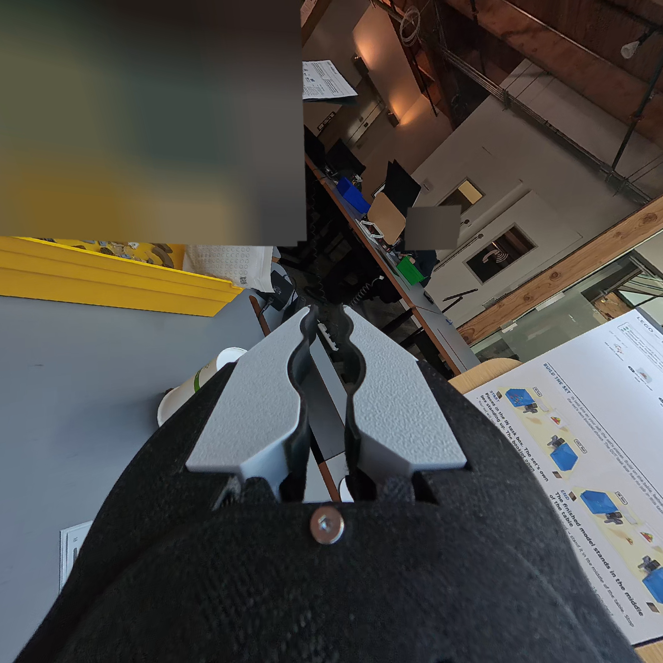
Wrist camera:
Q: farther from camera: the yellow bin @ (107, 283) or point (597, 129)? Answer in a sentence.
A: Point (597, 129) sits farther back.
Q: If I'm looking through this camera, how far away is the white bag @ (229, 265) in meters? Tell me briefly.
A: Looks like 0.433 m.
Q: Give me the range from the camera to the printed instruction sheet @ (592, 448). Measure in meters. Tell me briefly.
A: Approximately 0.335 m.
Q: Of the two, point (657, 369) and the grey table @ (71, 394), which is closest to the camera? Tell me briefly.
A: the grey table @ (71, 394)
